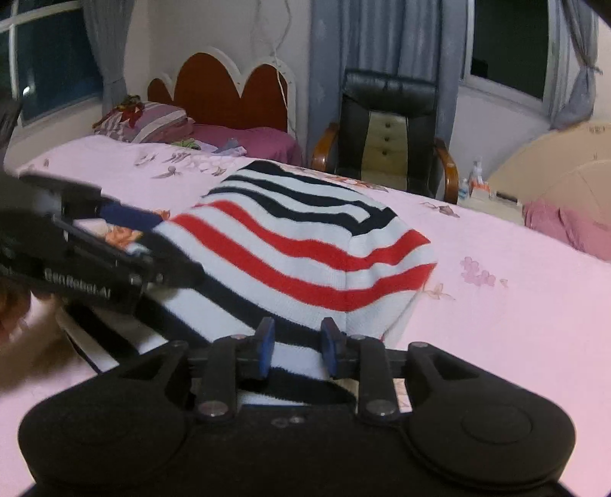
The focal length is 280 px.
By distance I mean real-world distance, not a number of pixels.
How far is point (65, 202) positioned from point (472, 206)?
1.414 m

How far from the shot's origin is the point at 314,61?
1218mm

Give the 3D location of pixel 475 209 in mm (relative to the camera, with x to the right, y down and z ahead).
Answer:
(821, -249, 1127)

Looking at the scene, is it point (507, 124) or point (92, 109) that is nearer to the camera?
point (507, 124)

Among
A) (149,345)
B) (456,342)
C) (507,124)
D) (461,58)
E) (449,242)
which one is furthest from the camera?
(507,124)

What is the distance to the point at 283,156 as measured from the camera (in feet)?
4.870

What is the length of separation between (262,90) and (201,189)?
4.710 feet

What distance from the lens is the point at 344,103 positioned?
115.2 cm

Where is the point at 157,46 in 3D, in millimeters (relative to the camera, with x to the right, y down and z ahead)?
(-1101, -1678, 1534)

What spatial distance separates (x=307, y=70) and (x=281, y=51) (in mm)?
207

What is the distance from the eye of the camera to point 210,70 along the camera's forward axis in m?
1.515

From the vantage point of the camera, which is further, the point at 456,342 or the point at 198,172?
the point at 198,172

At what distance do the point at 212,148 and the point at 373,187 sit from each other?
121.5 centimetres

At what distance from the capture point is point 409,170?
120.8cm

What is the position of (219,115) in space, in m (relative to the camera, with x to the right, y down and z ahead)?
(-0.529, -0.983, 1.671)

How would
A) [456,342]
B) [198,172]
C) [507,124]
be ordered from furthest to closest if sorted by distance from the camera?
[507,124] > [198,172] > [456,342]

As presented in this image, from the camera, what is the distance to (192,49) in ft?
4.839

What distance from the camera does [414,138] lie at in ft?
3.727

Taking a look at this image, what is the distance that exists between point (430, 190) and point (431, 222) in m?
1.044

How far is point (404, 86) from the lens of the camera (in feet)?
3.400

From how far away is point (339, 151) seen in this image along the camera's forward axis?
1.234 m

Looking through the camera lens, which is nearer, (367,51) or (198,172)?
(198,172)

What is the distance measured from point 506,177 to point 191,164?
1508 mm
